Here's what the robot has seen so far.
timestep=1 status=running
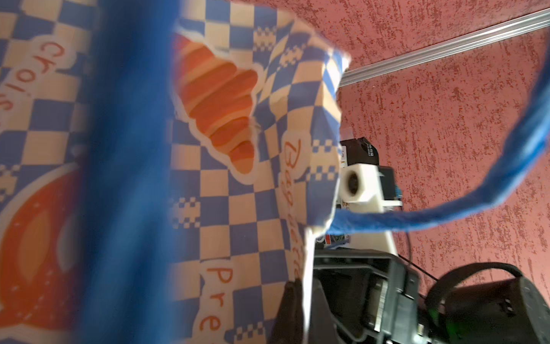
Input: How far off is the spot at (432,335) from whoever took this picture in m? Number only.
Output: 0.199
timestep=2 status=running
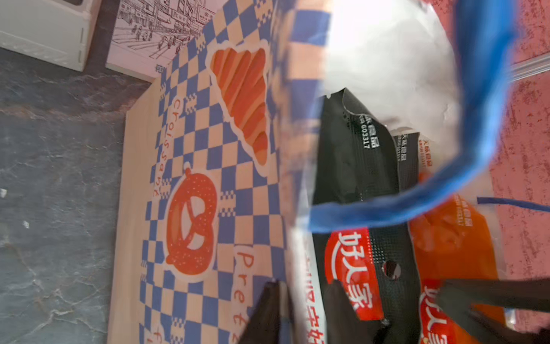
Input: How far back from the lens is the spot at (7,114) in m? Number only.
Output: 0.237
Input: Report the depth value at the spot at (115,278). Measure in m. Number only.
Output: 0.256
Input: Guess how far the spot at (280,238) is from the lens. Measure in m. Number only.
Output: 0.103
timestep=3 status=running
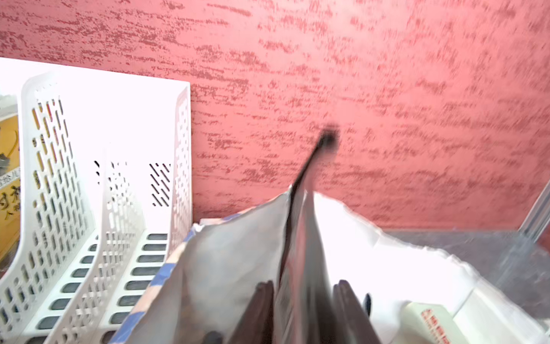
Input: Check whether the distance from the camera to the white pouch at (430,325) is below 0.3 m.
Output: Yep.
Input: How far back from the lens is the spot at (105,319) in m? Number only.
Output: 0.388
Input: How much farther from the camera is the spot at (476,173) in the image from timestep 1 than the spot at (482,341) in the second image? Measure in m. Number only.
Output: 0.542
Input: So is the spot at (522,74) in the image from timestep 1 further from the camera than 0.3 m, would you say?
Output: Yep.
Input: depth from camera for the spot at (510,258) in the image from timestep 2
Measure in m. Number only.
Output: 0.635
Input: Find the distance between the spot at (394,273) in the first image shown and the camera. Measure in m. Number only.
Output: 0.176
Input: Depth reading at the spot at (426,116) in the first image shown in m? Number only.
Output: 0.762
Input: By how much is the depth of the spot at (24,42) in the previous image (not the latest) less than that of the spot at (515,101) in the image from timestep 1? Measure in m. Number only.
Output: 0.408
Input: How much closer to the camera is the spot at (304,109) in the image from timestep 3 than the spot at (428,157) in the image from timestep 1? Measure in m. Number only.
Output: 0.285
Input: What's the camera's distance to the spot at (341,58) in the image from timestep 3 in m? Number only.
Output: 0.424
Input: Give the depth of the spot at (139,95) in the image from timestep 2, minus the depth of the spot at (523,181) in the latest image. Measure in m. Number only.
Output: -0.307
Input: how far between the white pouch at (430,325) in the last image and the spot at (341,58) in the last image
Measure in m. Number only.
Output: 0.382
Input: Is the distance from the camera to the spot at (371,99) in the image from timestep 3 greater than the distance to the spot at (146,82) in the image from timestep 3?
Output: Yep.
